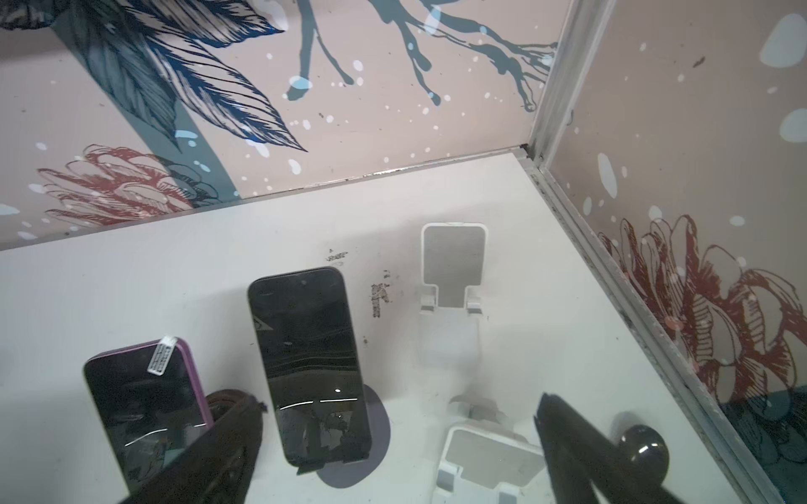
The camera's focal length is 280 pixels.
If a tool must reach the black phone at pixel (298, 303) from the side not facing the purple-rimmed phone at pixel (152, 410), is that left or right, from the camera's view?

Right

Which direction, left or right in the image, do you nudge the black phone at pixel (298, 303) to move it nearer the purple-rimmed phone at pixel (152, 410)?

Left

